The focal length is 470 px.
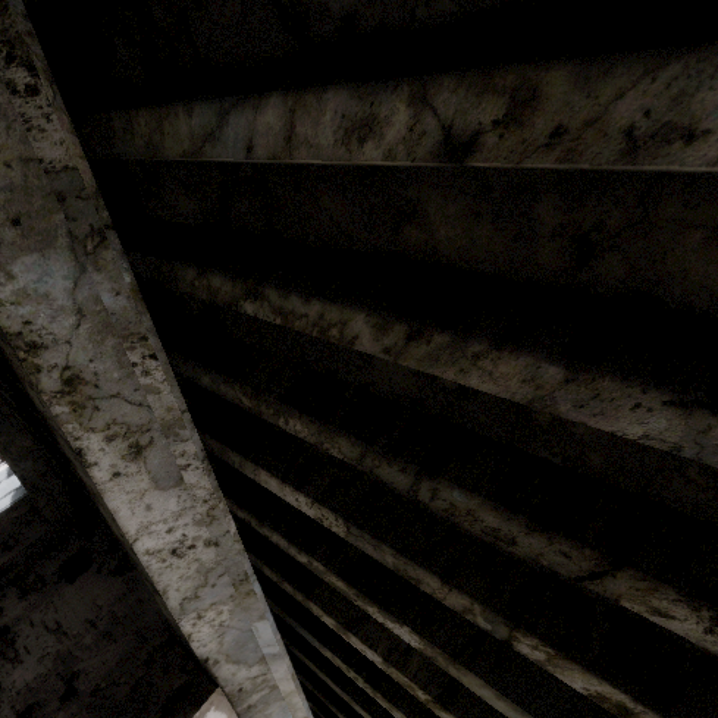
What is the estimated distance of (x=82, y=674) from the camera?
20.5 ft

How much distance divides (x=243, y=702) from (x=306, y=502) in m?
1.92

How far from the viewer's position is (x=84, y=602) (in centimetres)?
703

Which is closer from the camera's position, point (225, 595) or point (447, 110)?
point (447, 110)

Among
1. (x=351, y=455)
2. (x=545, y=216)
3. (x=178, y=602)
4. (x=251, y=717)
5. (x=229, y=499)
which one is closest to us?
(x=545, y=216)

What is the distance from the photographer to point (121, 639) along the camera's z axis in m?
6.54

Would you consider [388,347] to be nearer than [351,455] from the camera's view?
Yes

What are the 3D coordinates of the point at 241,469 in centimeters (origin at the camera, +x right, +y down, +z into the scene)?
(-61, 55, 243)

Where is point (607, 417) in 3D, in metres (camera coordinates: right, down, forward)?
(0.49, 0.11, 0.96)

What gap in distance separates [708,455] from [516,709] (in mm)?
1508

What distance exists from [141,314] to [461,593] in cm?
149

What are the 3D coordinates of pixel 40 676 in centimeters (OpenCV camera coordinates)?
(-412, 404, 629)

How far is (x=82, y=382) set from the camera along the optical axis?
5.67ft

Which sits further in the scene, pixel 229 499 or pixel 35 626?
pixel 35 626

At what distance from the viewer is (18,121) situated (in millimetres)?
1285

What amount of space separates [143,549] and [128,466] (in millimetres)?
490

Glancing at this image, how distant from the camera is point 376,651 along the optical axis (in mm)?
2560

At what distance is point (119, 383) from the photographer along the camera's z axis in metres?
1.80

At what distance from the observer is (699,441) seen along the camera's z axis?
0.87 metres

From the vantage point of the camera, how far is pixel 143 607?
6.86 m

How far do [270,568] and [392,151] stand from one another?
276 centimetres

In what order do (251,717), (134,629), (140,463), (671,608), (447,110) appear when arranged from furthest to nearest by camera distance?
1. (134,629)
2. (251,717)
3. (140,463)
4. (671,608)
5. (447,110)

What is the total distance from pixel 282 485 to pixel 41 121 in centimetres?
166
